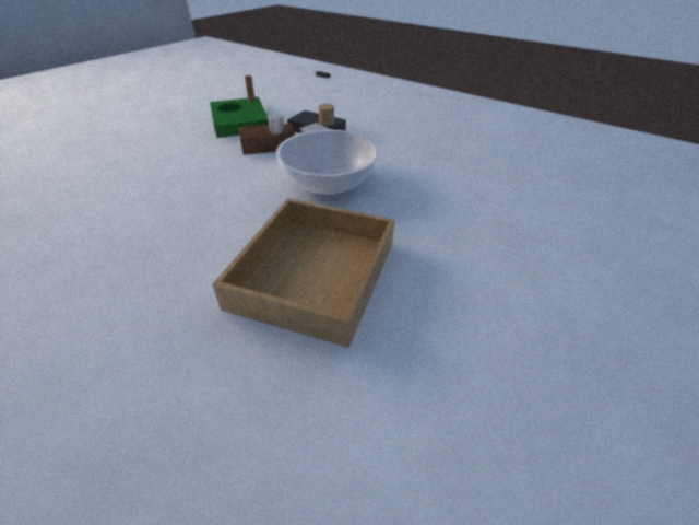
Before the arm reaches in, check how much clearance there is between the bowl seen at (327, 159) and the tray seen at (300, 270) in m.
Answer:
0.028m
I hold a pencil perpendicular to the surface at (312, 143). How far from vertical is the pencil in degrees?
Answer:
65°
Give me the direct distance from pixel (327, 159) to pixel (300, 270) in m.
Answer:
0.169m
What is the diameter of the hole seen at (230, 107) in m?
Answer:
0.033m
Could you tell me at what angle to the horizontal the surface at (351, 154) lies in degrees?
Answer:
54°
